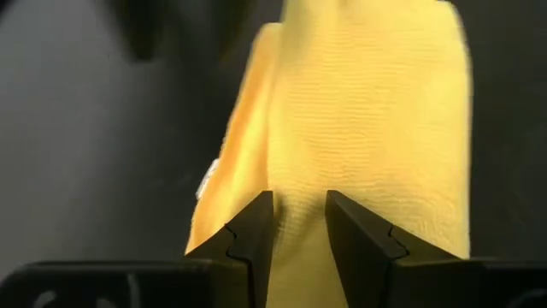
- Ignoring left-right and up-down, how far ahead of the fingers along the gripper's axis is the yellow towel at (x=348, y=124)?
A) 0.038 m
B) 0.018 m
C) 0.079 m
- B) 0.018 m
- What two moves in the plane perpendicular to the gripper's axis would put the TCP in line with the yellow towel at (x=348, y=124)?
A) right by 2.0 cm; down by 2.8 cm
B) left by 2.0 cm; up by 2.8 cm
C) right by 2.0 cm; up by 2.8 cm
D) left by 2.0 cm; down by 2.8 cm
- C) right by 2.0 cm; up by 2.8 cm
